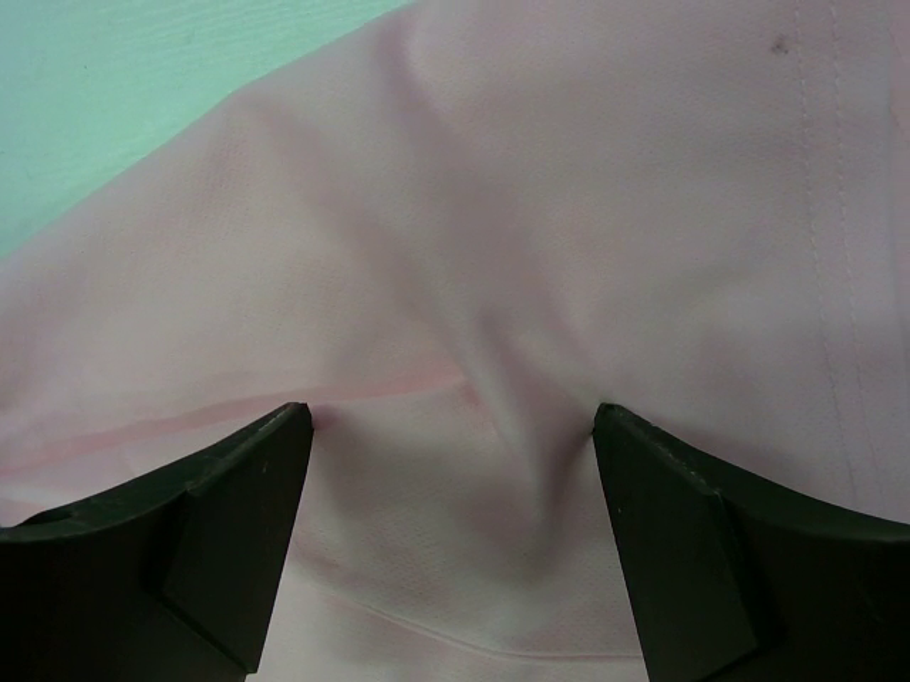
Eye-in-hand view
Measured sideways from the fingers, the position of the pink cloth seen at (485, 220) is 0.9 cm right.
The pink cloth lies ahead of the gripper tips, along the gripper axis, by 3.9 cm.
